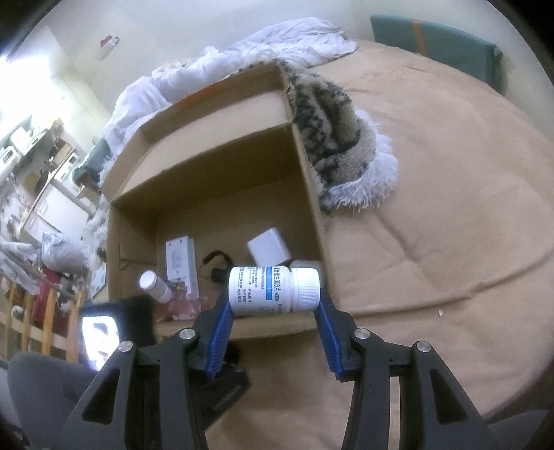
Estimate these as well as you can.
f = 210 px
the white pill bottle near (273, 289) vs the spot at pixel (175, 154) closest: the white pill bottle near (273, 289)
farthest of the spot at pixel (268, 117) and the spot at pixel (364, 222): the spot at pixel (364, 222)
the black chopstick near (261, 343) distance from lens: not in this picture
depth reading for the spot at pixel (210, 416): 104 mm
